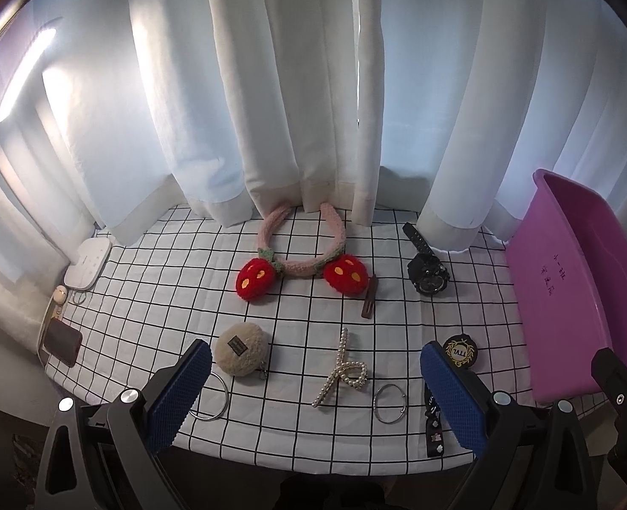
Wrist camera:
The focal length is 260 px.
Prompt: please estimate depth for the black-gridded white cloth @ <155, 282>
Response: It's roughly 0.423 meters from the lens.

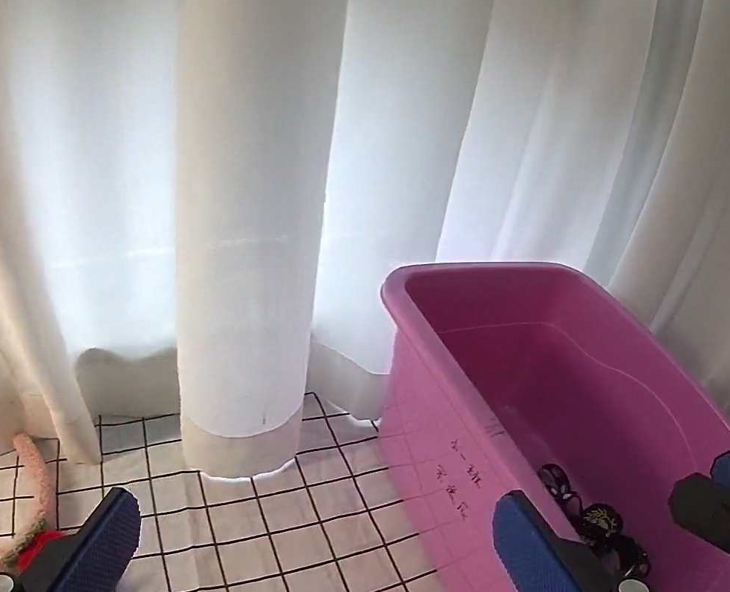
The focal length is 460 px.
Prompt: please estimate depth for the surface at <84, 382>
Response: It's roughly 0.377 meters from the lens.

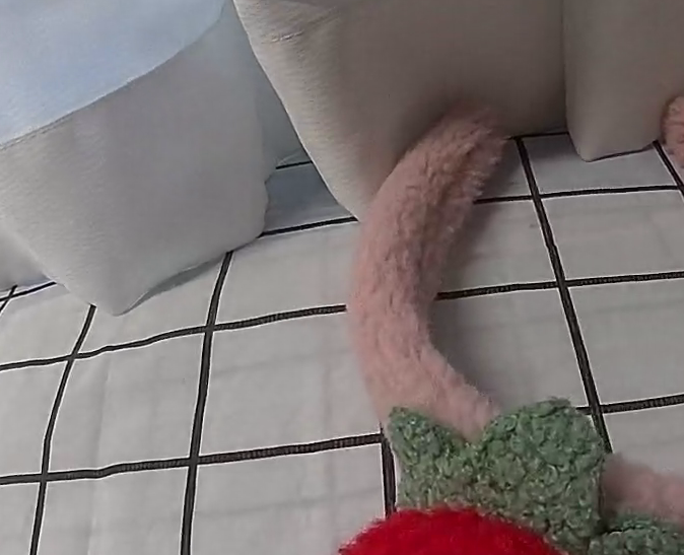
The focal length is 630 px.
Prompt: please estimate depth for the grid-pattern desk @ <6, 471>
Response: It's roughly 0.156 meters from the lens.

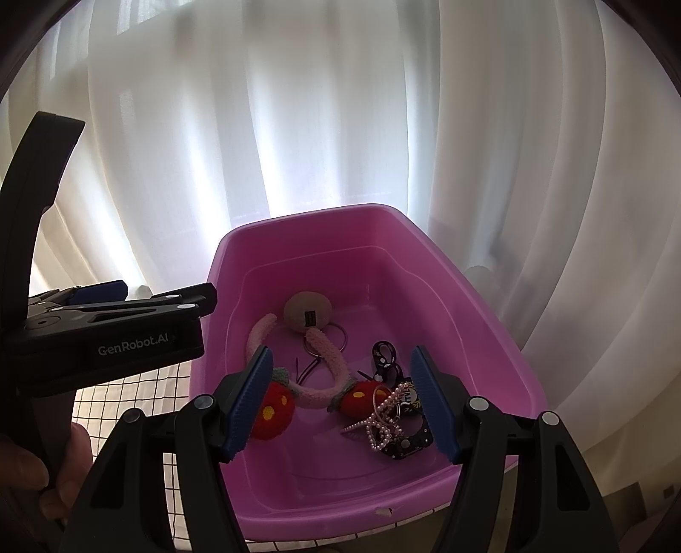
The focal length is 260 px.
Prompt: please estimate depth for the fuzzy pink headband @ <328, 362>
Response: It's roughly 0.383 meters from the lens.

